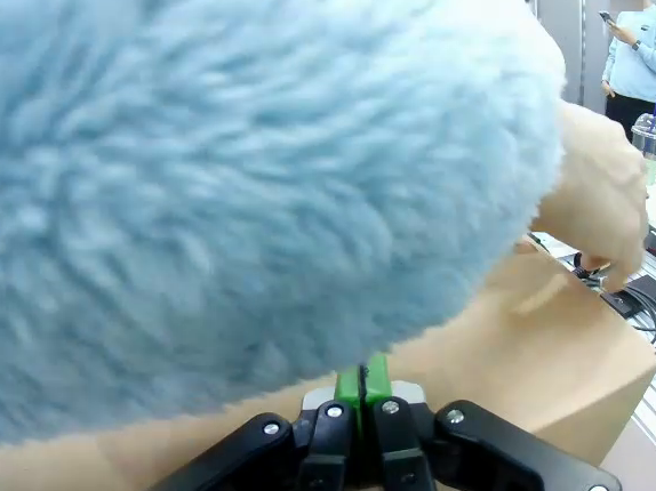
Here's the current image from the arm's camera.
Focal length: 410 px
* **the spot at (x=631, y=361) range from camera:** 15.0 cm.
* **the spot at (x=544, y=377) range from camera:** 15.3 cm.
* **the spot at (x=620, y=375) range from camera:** 14.5 cm.
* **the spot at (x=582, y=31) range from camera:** 248.1 cm.
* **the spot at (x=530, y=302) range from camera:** 20.0 cm.
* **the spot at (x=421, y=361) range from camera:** 17.1 cm.
